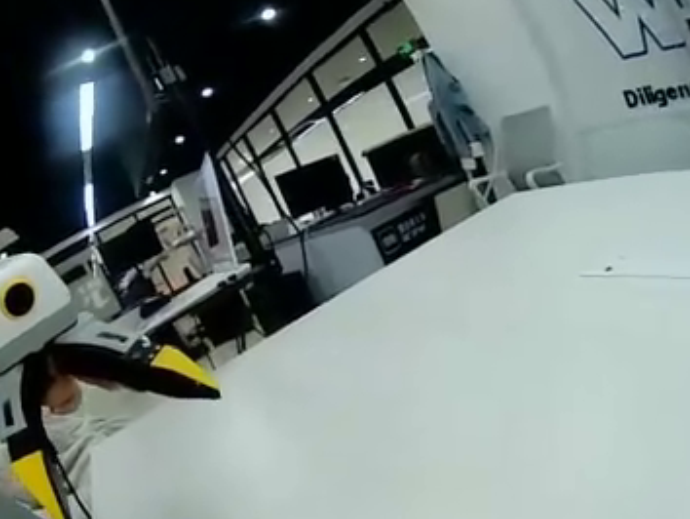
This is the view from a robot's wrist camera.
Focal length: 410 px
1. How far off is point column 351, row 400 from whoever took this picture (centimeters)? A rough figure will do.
Looks like 38 centimeters.
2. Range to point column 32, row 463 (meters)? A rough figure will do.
Its depth is about 0.14 meters.
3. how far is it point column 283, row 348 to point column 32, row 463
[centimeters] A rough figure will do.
Straight line: 48 centimeters.
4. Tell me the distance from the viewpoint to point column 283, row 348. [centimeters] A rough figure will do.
About 62 centimeters.
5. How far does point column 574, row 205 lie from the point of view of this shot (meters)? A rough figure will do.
I'd say 0.75 meters.
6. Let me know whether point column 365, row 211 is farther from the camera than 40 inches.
Yep
